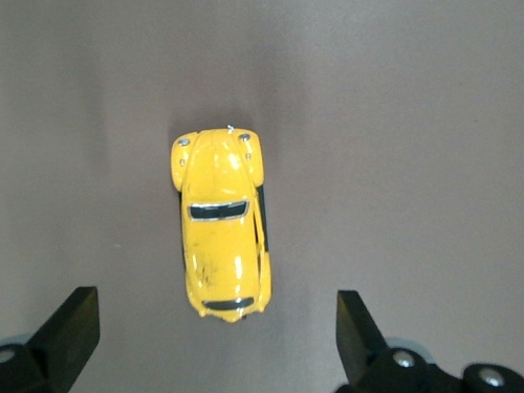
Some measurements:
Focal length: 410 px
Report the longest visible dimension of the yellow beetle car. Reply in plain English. Roughly 102 mm.
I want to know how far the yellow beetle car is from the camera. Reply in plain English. The camera is 202 mm from the yellow beetle car.
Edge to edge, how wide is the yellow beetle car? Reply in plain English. Best guess: 42 mm.
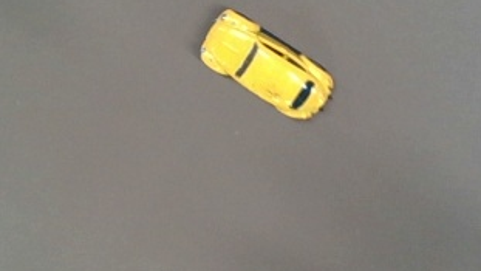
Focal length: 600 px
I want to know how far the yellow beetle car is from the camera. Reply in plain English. The camera is 452 mm from the yellow beetle car.
